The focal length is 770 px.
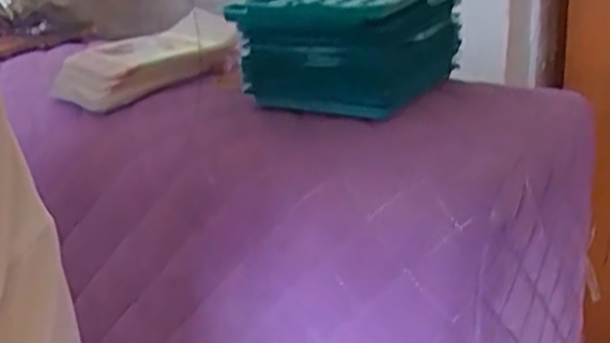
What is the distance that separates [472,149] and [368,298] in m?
0.091

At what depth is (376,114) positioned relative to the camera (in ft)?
1.353

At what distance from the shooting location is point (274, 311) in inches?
15.35

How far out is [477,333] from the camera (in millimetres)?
357

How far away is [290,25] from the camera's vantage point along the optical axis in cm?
43.2

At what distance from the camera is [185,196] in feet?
1.410

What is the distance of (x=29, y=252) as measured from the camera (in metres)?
0.268

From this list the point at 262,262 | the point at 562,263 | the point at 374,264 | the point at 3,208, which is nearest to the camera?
the point at 3,208

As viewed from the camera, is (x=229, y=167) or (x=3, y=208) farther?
(x=229, y=167)

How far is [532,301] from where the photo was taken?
404mm

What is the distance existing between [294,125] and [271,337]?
115 millimetres

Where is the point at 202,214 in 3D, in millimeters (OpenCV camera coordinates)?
(-55, 23, 416)

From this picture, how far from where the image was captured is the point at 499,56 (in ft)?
4.150

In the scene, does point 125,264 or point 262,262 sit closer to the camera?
point 262,262

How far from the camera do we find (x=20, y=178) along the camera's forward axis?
0.268 m

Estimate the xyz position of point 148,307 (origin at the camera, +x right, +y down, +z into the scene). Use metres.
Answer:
(-0.088, 0.076, 0.436)

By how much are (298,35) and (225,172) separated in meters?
0.086

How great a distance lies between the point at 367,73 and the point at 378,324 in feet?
0.449

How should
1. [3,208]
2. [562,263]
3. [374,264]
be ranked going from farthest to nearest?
[562,263] → [374,264] → [3,208]

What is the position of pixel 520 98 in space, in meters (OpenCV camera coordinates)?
(0.129, -0.044, 0.460)

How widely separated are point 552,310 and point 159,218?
0.225m

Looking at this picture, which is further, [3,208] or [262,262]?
[262,262]

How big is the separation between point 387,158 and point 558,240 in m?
0.113
